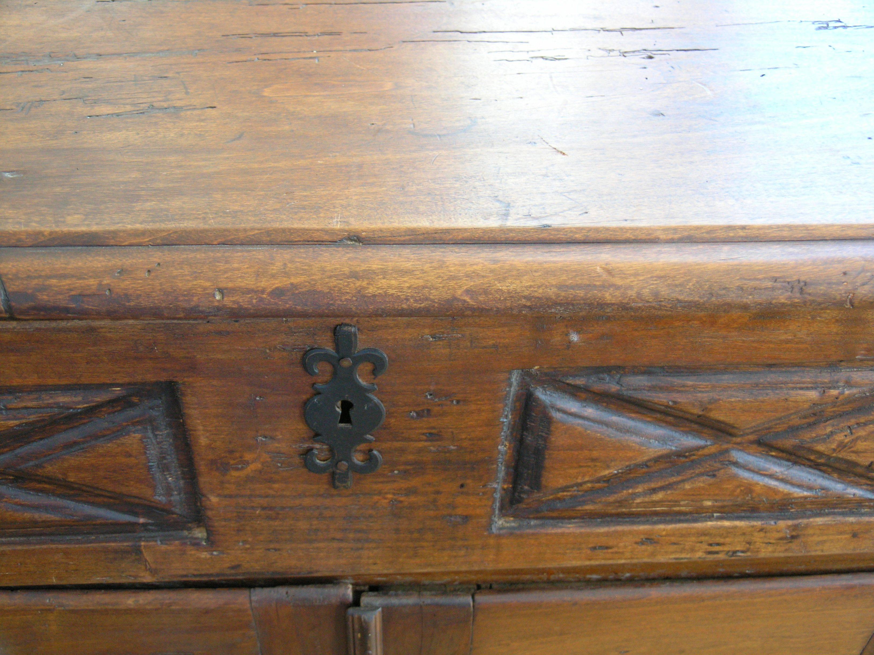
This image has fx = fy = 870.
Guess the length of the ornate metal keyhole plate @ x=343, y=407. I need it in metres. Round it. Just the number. 0.09
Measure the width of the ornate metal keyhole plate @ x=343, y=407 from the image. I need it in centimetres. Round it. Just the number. 4
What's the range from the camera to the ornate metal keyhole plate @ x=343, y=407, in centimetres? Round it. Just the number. 51
